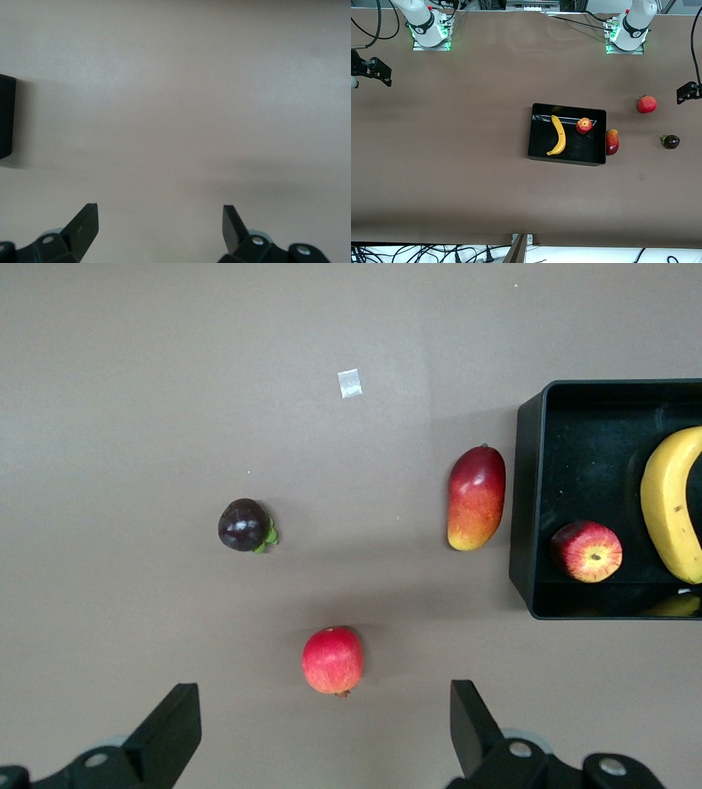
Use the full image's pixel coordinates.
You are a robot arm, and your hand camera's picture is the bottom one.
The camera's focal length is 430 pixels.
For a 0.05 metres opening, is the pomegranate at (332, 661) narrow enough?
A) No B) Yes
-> A
